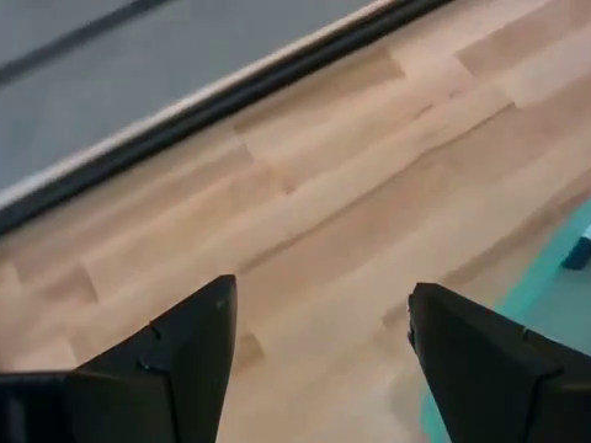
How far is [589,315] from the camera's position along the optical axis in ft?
1.058

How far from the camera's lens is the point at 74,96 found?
1405mm

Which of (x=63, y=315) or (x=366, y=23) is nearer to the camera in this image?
(x=63, y=315)

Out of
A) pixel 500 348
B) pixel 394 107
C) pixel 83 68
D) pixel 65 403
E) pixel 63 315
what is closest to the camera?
pixel 65 403

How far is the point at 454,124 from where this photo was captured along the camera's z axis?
377mm

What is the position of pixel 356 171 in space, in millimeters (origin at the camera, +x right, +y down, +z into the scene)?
(56, -46, 366)

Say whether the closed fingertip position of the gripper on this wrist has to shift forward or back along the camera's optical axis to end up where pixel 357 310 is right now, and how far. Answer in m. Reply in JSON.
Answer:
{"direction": "forward", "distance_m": 0.220}

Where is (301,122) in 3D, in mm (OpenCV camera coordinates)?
(5, -95, 383)

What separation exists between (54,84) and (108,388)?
1707 millimetres

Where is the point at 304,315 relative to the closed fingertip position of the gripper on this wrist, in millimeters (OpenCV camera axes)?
(-1, 58, 220)

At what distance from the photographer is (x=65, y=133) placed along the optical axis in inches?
53.51

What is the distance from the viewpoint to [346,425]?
0.304m

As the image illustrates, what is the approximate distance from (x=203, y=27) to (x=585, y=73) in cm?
137.2

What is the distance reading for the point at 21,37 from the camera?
59.01 inches

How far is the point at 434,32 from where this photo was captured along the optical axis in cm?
40.8

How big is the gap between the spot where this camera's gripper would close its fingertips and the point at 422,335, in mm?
27

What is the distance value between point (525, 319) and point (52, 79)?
165.5cm

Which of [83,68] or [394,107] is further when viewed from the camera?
[83,68]

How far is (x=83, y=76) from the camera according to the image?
4.691 ft

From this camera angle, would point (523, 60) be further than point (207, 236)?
Yes

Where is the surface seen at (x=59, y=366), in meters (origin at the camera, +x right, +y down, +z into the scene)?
(-0.196, 0.120, 0.325)

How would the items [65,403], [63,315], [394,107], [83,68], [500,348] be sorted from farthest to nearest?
[83,68]
[394,107]
[63,315]
[500,348]
[65,403]

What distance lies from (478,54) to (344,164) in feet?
0.597

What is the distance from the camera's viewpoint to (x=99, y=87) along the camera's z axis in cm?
141.1

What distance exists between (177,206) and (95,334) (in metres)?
0.129

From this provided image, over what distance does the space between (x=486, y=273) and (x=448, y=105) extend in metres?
0.164

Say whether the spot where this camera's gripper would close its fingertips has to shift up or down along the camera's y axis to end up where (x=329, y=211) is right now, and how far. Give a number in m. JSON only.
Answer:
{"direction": "up", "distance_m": 0.029}
